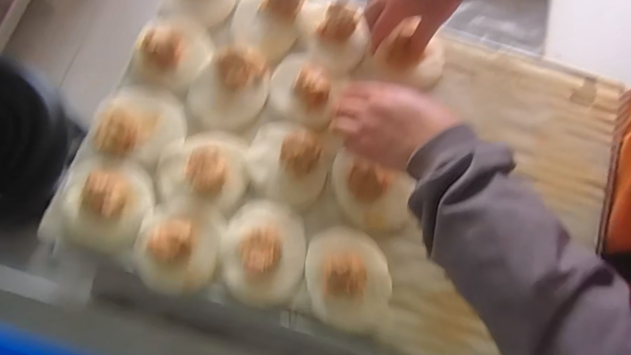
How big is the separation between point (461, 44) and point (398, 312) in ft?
1.13

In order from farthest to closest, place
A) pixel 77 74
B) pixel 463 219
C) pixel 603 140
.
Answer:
pixel 77 74
pixel 603 140
pixel 463 219

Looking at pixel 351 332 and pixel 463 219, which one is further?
pixel 351 332

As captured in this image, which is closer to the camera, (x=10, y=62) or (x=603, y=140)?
(x=603, y=140)

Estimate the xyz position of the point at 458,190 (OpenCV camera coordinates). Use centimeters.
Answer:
(10.9, 1.0, 32.0)

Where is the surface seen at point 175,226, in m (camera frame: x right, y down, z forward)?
(-0.145, 0.050, 0.454)

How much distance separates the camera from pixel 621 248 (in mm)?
455

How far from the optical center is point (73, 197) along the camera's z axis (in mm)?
485

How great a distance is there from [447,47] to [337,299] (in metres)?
0.34

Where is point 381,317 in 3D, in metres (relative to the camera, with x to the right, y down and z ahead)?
(0.070, 0.148, 0.454)

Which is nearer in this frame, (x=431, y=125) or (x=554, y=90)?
(x=431, y=125)

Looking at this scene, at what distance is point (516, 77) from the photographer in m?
0.52

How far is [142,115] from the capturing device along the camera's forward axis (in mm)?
512

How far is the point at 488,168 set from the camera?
0.32m

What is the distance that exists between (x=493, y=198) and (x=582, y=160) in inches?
10.28

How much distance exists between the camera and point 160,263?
17.51 inches

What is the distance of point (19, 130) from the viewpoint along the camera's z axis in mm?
881

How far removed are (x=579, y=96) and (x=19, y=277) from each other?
69.5 cm

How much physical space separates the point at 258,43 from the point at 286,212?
0.708ft

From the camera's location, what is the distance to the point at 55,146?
2.892 feet

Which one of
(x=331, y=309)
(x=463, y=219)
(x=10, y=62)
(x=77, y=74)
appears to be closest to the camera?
(x=463, y=219)

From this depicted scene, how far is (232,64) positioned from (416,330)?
36.3cm

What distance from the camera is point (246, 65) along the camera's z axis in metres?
0.51
